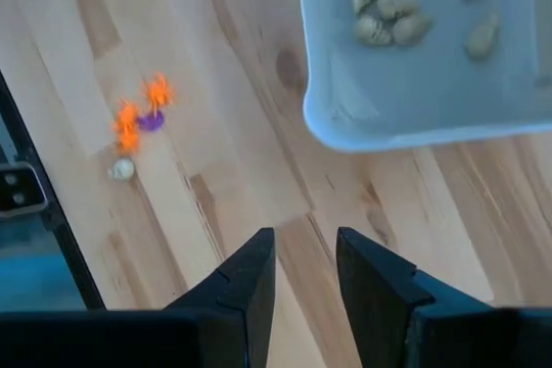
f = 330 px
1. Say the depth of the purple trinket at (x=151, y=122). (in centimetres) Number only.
27.5
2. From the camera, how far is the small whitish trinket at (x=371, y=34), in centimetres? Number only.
21.4
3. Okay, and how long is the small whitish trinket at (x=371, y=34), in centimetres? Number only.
2.6
